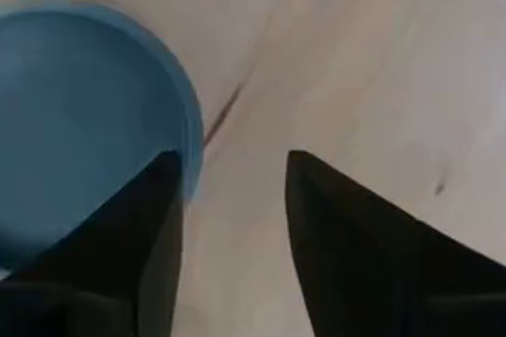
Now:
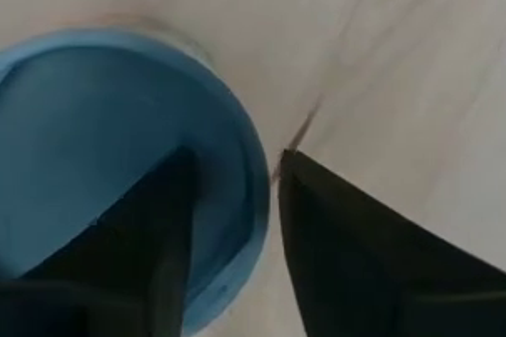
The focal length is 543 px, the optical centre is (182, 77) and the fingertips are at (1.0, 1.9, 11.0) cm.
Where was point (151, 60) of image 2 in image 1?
[110, 28]
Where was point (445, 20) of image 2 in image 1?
[355, 8]
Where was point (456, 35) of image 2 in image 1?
[364, 21]
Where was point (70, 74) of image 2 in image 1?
[42, 42]
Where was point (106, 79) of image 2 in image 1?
[72, 47]
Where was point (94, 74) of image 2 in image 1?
[62, 42]
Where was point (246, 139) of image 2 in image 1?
[190, 108]
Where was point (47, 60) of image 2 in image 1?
[13, 26]
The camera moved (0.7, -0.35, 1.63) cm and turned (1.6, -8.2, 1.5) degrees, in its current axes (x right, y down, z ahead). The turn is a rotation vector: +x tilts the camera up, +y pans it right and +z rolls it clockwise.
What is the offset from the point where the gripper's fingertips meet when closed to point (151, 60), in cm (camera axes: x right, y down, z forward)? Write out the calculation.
Same point in image 1: (110, 28)
Lens distortion: small
Corrected for the turn = (110, 28) rotated by (-1.6, 8.2, -1.5) degrees = (187, 45)
Disparity in x = 187 - 151 = 36 px
Pixels from centre = 187 - 182 = 5 px
Depth = (focal length * move right - pixels from centre * move ahead) / disparity = (543 * 0.7 - 5 * 1.63) / 36 = (380.1 - 8.15) / 36 = 371.95 / 36 = 10.3 cm
Right of the camera = (x - centre x) * depth / focal length = (151 - 182) * 10.3 / 543 = -0.6 cm
Down from the camera = (y - centre y) * depth / focal length = (60 - 77) * 10.3 / 543 = -0.3 cm
Offset = (right, down, depth) - fingertips = (-0.6, -0.3, 10.3) - (1.0, 1.9, 11.0) = (-1.6, -2.2, -0.7) cm
Between the fingers? no
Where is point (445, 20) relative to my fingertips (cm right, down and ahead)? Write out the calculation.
Same point in image 1: (355, 8)
Lens distortion: small
Corrected for the turn = (355, 8) rotated by (-1.6, 8.2, -1.5) degrees = (443, 14)
Disparity in y = 14 - 20 = -6 px, too small to triangulate
Depth by eye ≈ 14.4 cm
Right of the camera = (x - centre x) * depth / focal length = (445 - 182) * 14.4 / 543 = 7.0 cm
Down from the camera = (y - centre y) * depth / focal length = (20 - 77) * 14.4 / 543 = -1.5 cm
Offset = (right, down, depth) - fingertips = (7.0, -1.5, 14.4) - (1.0, 1.9, 11.0) = (6.0, -3.4, 3.4) cm
Between the fingers? no
